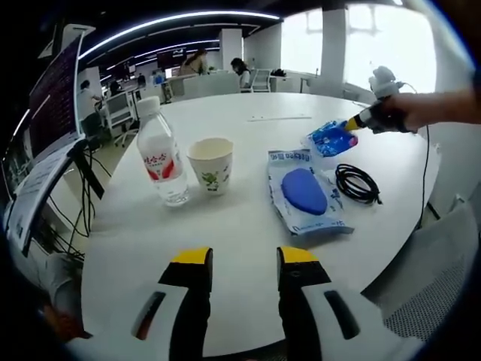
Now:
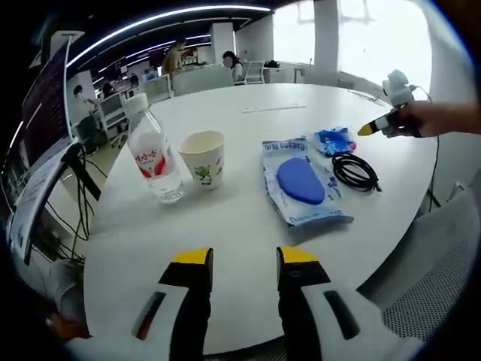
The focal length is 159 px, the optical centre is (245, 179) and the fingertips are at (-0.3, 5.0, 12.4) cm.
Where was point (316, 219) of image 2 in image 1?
[318, 229]
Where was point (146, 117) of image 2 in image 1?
[158, 120]
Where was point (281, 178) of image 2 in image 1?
[286, 188]
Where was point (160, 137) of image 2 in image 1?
[170, 141]
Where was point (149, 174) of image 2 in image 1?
[156, 177]
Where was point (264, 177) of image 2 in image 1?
[270, 186]
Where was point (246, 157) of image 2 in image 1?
[252, 166]
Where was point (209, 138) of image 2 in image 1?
[218, 145]
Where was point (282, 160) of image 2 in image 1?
[288, 170]
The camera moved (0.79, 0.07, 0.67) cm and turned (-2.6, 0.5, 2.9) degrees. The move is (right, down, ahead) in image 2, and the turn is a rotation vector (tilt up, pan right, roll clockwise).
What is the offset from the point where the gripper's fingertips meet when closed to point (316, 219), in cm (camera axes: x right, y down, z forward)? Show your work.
In image 1: (318, 229)
Lens distortion: too large to triangulate
Estimated depth ≈ 18.5 cm
Right of the camera ≈ 9.1 cm
Down from the camera ≈ 5.2 cm
Offset = (right, down, depth) − fingertips = (9.1, 5.2, 18.5) − (-0.3, 5.0, 12.4) = (9.4, 0.2, 6.1) cm
Between the fingers? no
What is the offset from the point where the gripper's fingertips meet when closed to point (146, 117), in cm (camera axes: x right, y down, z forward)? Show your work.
In image 1: (158, 120)
Lens distortion: too large to triangulate
Estimated depth ≈ 16.4 cm
Right of the camera ≈ -12.6 cm
Down from the camera ≈ -7.9 cm
Offset = (right, down, depth) − fingertips = (-12.6, -7.9, 16.4) − (-0.3, 5.0, 12.4) = (-12.3, -12.9, 4.0) cm
Between the fingers? no
